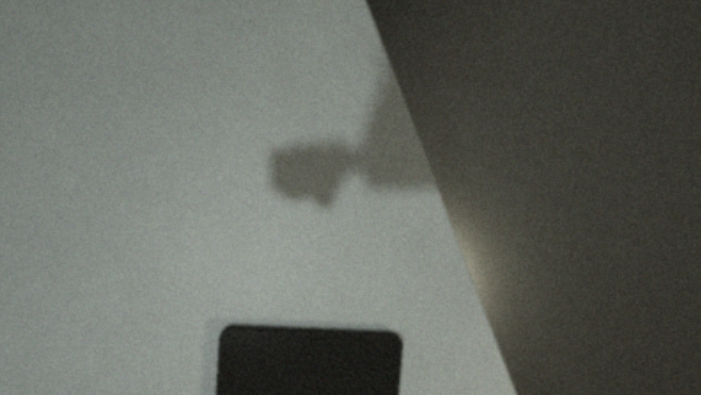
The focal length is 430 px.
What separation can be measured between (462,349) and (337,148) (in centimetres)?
20.8

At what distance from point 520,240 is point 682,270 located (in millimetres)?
533

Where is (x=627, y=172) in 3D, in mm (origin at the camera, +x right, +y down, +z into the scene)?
(829, -74, 1340)

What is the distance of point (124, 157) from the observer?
34.2 centimetres

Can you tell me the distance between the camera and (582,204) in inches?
52.25

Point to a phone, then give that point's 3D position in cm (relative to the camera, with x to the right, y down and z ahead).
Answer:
(308, 372), at (-3.6, 14.8, 35.9)

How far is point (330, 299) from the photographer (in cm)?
36.7

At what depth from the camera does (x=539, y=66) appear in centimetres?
129.3

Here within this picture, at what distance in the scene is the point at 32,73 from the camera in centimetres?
33.1

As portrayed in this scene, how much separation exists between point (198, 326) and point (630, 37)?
1474 mm

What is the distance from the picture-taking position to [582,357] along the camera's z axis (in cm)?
134.9

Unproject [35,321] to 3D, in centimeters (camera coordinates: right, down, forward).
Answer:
(-25.8, 10.2, 33.8)

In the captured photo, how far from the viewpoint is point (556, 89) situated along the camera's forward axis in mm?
1302

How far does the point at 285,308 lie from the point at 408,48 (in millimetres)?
1043

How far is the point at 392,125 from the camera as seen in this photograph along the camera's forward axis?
36.8 cm
